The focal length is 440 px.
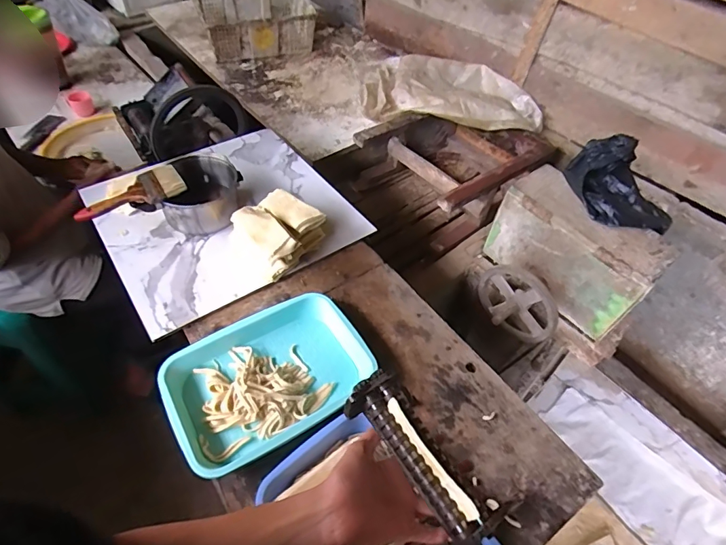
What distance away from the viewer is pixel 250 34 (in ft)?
5.902

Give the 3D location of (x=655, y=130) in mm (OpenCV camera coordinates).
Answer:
(971, -470, 1476)

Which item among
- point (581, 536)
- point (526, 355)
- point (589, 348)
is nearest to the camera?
point (589, 348)

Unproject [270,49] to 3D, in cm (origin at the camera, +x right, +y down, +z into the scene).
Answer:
(-39.3, -94.8, 188.2)

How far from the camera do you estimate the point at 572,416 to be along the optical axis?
1.566 meters

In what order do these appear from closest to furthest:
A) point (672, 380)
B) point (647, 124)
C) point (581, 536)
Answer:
point (581, 536)
point (647, 124)
point (672, 380)

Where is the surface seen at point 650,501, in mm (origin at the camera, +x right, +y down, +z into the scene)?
(916, 731, 1418)

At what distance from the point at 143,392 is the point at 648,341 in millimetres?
1920

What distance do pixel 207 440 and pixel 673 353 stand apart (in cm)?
179.7

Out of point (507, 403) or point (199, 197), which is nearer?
point (507, 403)

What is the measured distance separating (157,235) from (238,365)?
376mm

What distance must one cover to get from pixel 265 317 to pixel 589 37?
1.426m

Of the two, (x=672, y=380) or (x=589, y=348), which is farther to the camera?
(x=672, y=380)

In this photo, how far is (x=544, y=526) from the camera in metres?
0.618

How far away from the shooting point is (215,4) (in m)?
1.944

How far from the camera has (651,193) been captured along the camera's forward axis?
1543mm

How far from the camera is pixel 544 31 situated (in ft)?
5.080

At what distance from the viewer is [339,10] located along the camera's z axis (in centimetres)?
217.0

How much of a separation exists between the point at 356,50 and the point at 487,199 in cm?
110.1

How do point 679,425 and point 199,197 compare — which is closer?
point 199,197

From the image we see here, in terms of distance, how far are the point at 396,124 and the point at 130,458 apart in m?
1.472

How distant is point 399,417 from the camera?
0.452 meters

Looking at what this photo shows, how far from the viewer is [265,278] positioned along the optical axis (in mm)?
806
